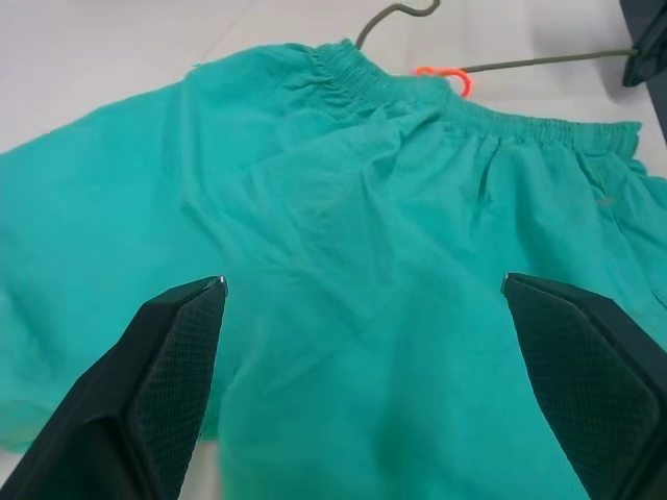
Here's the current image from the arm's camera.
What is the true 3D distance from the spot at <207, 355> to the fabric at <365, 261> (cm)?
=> About 12.7 centimeters
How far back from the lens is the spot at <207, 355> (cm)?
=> About 9.1 centimeters
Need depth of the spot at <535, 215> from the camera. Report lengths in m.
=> About 0.229 meters
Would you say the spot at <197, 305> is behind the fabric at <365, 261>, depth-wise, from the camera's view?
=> Nope
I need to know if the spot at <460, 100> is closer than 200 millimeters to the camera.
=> Nope
